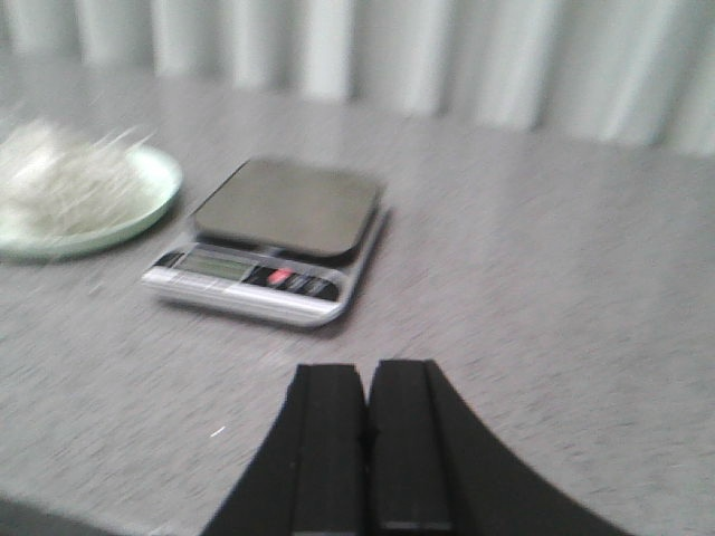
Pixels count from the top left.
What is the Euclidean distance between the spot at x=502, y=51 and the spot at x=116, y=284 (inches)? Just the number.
22.0
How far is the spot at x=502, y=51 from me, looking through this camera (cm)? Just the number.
72.0
